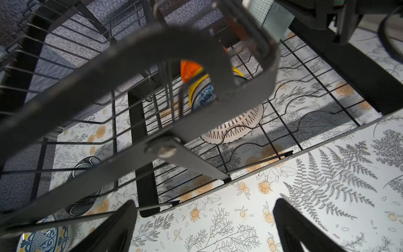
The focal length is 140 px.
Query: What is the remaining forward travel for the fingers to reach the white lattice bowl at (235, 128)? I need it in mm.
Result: 185 mm
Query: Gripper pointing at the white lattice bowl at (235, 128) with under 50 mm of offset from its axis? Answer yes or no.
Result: no
